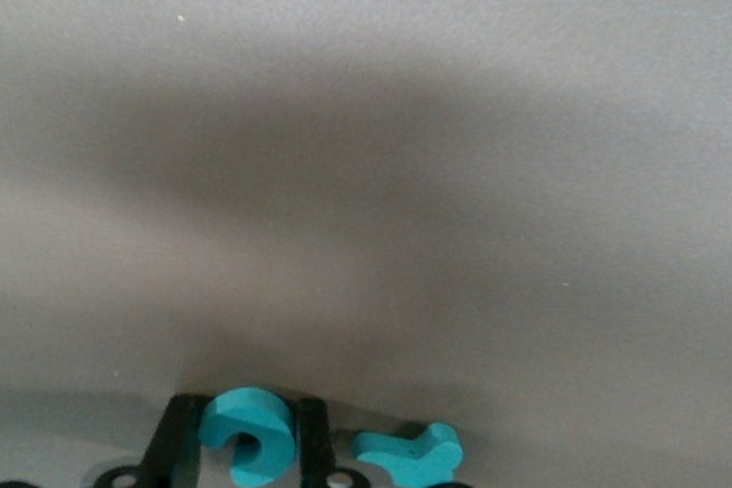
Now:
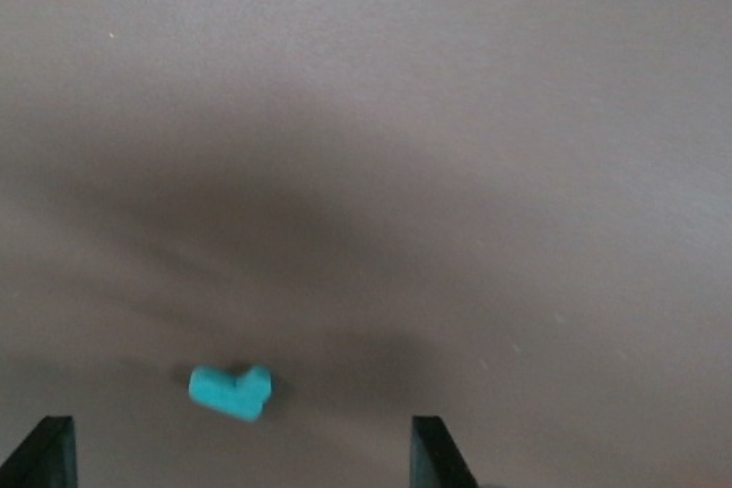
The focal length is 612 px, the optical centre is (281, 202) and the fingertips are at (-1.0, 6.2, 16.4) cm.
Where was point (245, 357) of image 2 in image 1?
[418, 416]
